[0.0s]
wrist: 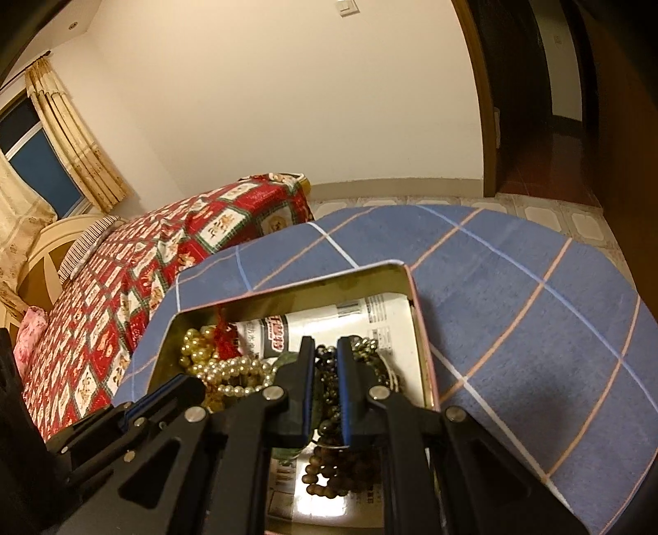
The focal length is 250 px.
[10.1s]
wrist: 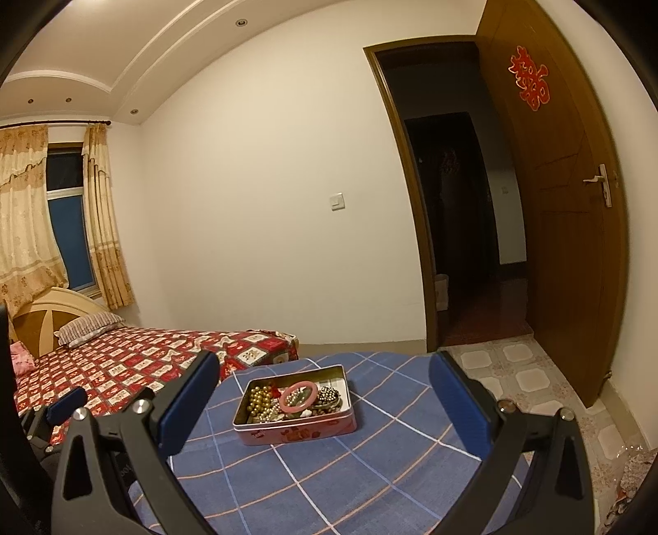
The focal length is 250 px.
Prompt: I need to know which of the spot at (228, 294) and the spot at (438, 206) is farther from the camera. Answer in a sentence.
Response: I'd go with the spot at (438, 206).

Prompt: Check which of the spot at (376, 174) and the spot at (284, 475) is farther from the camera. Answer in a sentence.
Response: The spot at (376, 174) is the farther one.

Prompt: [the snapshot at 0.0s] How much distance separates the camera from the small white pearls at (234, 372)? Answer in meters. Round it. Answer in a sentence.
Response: Its depth is about 0.15 m.

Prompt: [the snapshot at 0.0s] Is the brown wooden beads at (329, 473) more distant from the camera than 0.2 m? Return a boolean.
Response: False

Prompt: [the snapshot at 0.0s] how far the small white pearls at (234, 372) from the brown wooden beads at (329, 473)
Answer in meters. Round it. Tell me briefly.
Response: Straight line: 0.09 m.

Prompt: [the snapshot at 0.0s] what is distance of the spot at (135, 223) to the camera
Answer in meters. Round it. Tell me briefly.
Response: 0.96 m from the camera.

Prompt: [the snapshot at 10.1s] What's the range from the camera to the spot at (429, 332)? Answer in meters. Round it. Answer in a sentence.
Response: Its depth is about 1.52 m.

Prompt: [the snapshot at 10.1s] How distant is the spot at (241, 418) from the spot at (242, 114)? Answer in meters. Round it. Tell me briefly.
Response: About 1.99 m apart.

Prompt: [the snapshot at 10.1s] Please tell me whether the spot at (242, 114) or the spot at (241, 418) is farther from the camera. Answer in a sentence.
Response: The spot at (242, 114) is deeper.

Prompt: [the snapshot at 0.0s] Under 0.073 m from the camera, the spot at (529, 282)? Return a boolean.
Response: False

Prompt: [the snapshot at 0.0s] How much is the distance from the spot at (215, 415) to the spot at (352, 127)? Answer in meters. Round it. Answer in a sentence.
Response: That's roughly 1.31 m.

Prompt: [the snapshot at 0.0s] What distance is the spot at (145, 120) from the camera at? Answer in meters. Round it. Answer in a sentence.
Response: The camera is 1.39 m from the spot at (145, 120).

